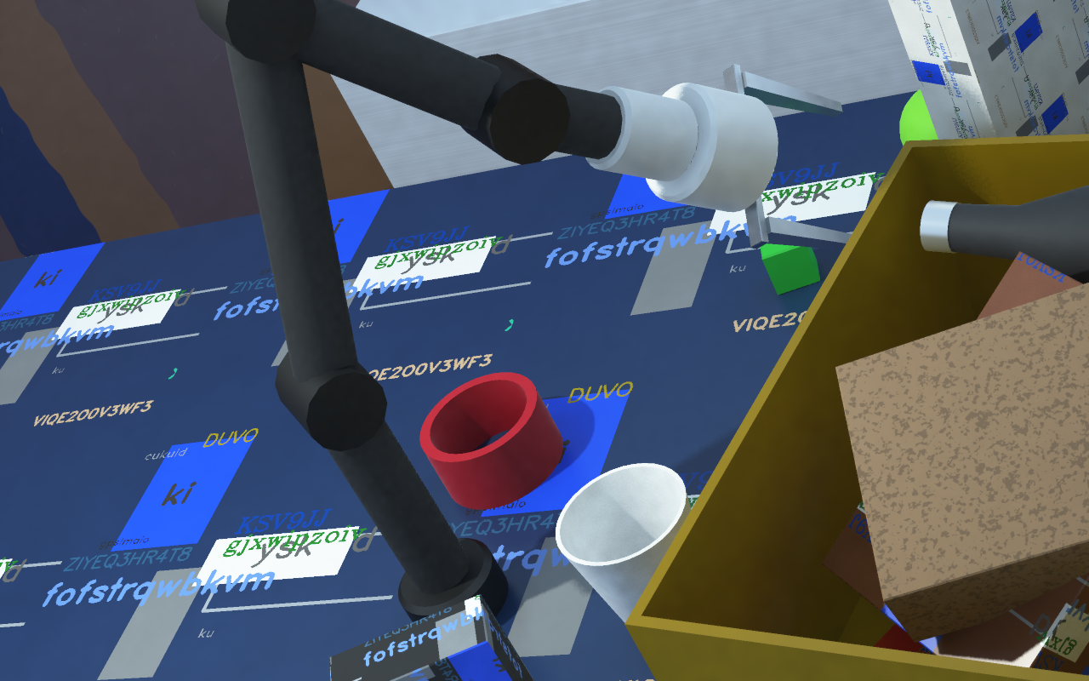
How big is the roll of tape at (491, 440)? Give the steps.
Physical size ≈ 9.0 cm
Endpoints: (437, 472), (547, 409)
Size in pixels = sqrt((547 - 437)^2 + (472 - 409)^2) = 127 px
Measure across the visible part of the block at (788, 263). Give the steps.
Physical size ≈ 3.6 cm
Endpoints: (767, 270), (814, 255)
Size in pixels = sqrt((814 - 767)^2 + (270 - 255)^2) = 49 px
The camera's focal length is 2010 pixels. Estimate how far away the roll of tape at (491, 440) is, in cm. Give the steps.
Distance from the camera = focal length * physical size / size in pixels = 2010 * 9.0 / 127 = 142.4 cm
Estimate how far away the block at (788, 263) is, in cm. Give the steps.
Distance from the camera = focal length * physical size / size in pixels = 2010 * 3.6 / 49 = 147.7 cm
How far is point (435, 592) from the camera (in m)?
1.323
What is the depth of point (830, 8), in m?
2.406
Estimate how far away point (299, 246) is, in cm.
118.1
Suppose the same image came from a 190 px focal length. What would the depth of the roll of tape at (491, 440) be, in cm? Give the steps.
Distance from the camera = focal length * physical size / size in pixels = 190 * 9.0 / 127 = 13.5 cm
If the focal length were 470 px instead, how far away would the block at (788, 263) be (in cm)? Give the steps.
Distance from the camera = focal length * physical size / size in pixels = 470 * 3.6 / 49 = 34.5 cm
